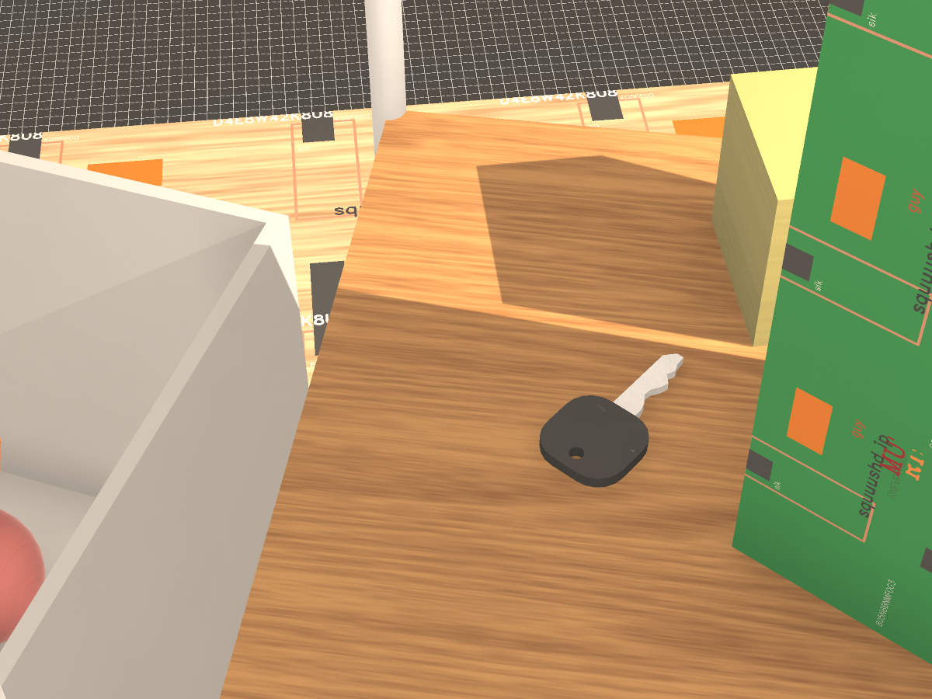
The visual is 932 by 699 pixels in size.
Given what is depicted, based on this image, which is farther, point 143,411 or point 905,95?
point 143,411

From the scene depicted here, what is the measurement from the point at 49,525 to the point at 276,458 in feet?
0.576

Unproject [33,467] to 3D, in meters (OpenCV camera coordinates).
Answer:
(-0.215, 0.059, 0.821)

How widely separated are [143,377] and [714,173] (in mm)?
324

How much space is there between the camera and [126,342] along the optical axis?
2.368 feet

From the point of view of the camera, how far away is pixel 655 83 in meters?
2.237

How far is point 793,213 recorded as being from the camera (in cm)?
32.8

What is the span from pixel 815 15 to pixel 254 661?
2095mm

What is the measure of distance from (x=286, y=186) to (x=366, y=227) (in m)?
0.502

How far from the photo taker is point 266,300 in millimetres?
638

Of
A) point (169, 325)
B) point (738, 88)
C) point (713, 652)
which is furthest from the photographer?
point (169, 325)

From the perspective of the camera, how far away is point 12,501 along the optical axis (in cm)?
82.0

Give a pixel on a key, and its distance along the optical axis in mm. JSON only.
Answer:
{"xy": [605, 429], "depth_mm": 432}

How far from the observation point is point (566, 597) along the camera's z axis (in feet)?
1.313

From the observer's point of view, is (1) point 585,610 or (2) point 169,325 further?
(2) point 169,325

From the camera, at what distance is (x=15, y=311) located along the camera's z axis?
28.84 inches

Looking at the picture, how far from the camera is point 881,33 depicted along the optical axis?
0.947 ft

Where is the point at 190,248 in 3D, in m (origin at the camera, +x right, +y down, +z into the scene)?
(-0.110, -0.041, 0.662)
